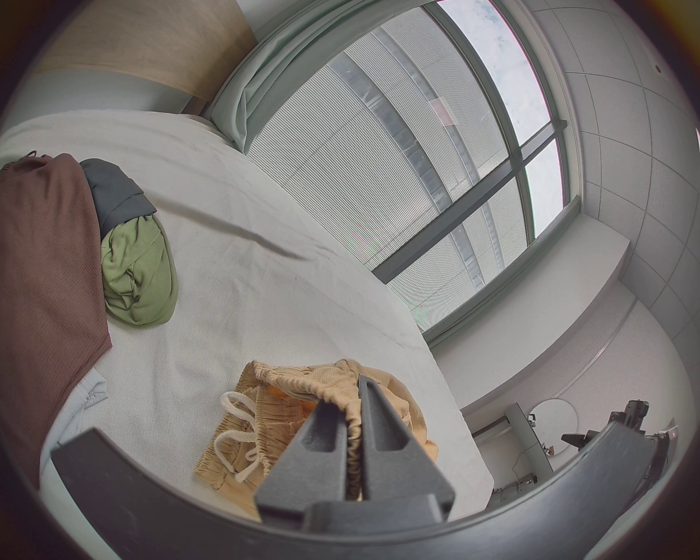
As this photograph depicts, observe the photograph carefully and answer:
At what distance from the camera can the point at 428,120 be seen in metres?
0.945

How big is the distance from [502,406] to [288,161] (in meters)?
3.099

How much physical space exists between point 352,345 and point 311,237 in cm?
50.8

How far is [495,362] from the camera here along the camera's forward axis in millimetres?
1461

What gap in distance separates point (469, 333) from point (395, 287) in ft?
3.418

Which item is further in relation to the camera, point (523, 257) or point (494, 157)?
point (523, 257)

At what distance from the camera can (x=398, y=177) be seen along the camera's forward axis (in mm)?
1151

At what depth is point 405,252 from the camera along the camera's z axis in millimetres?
1447

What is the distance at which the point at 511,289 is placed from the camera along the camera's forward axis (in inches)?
65.47

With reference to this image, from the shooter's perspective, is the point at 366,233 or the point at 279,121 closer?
the point at 279,121

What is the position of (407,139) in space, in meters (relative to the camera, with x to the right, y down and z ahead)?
(0.367, -0.898, 1.008)

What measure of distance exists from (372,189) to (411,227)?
0.449 meters

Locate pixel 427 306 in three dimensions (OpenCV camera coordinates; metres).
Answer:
(0.777, 0.254, 1.791)

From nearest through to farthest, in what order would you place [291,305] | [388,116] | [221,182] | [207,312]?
[207,312]
[291,305]
[221,182]
[388,116]

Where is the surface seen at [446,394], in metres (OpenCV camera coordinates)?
(0.520, 0.610, 0.849)

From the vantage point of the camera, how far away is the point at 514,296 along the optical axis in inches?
63.51

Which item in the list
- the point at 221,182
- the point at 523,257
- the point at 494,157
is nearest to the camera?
the point at 221,182

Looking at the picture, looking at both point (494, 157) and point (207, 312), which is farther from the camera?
point (494, 157)

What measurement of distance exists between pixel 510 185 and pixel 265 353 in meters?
2.060

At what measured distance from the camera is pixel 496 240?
1.521 metres

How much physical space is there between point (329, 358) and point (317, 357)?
36 mm

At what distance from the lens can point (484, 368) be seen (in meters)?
1.510

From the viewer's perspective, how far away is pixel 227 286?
0.278 meters
